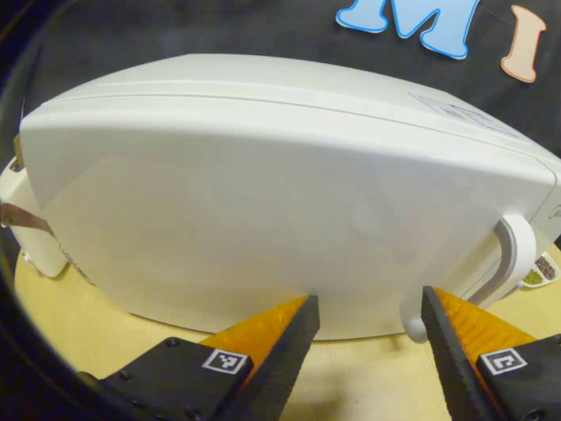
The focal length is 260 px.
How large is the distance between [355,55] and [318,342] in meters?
0.633

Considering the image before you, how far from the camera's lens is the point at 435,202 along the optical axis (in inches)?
3.88

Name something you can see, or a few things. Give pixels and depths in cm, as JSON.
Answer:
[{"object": "shut microwave oven", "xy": [288, 191], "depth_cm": 10.1}]

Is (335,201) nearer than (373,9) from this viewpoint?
Yes

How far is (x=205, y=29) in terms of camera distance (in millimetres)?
412

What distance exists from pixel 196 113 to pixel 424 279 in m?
0.167

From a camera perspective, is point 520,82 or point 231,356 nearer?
point 231,356

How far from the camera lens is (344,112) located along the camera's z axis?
0.103 meters

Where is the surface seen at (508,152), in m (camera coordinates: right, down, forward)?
(0.123, -0.036, 0.095)

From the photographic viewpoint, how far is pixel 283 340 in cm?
10.2

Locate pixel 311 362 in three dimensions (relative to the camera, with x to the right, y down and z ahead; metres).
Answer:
(0.017, 0.188, 0.233)

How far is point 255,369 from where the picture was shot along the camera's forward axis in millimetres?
79

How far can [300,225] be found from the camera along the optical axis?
11.4 centimetres

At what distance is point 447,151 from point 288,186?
68 mm

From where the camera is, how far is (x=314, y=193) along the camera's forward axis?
100mm

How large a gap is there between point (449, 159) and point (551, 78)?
98.9 cm

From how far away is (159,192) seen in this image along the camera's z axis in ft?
0.355
